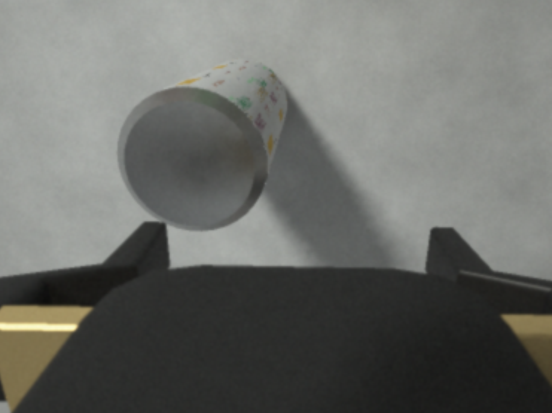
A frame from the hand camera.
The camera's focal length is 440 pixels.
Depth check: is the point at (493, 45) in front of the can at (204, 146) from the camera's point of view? No
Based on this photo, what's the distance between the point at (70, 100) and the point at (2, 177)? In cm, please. My estimate is 7.7 centimeters.
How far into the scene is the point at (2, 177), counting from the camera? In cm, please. Its depth is about 31.1 centimeters.
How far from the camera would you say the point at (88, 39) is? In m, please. 0.271 meters.
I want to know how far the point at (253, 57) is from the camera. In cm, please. Its depth is about 26.7 centimeters.
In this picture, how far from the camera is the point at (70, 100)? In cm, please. 28.6 centimeters.
